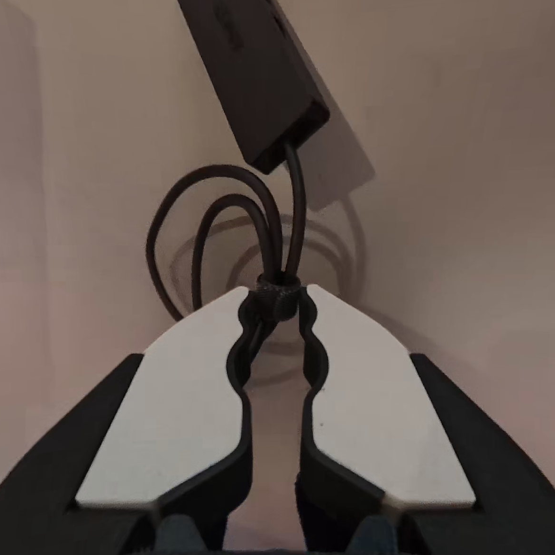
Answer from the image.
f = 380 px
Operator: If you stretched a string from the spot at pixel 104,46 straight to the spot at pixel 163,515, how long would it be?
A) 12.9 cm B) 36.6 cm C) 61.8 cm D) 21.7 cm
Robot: D) 21.7 cm
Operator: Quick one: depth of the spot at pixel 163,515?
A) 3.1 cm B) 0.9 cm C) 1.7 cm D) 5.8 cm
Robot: D) 5.8 cm
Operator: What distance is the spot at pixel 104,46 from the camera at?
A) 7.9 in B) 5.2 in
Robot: A) 7.9 in
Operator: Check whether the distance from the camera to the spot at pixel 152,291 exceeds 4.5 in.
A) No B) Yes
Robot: B) Yes
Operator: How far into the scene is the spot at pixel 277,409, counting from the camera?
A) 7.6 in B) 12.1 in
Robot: A) 7.6 in
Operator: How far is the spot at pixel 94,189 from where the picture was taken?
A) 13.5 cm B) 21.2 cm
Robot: B) 21.2 cm
